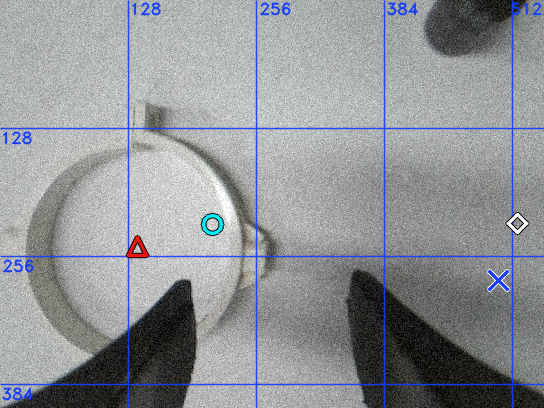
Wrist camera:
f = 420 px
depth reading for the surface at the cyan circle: 22.9 centimeters.
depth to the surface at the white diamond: 21.2 centimeters.
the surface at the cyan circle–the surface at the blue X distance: 15.1 centimeters.
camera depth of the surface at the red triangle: 23.3 centimeters.
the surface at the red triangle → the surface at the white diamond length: 19.9 centimeters.
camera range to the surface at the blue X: 21.5 centimeters.
